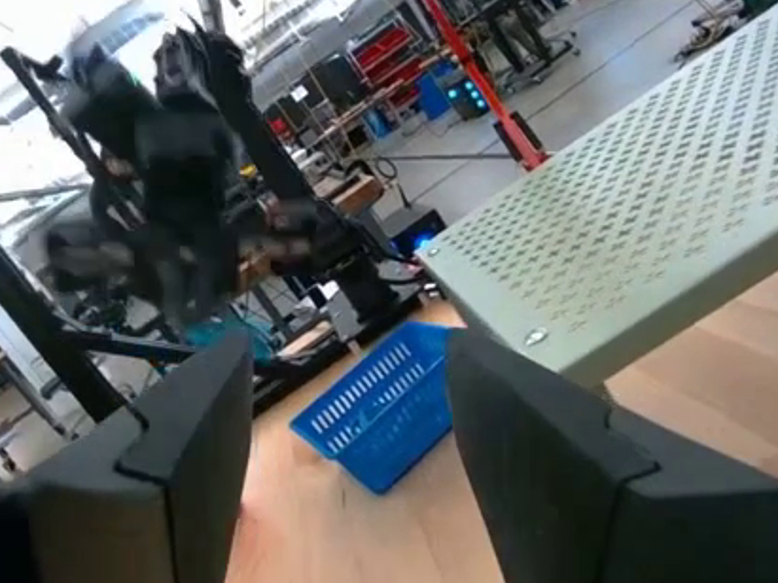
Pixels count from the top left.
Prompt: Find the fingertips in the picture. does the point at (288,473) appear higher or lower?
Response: Lower.

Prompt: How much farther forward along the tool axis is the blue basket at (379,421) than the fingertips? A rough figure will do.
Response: Roughly 30 cm.

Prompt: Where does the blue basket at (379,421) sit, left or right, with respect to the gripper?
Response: Right.

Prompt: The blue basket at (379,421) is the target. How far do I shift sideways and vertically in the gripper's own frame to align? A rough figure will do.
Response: Right: 5 cm, down: 23 cm.

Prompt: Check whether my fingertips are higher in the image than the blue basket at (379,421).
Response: Yes.

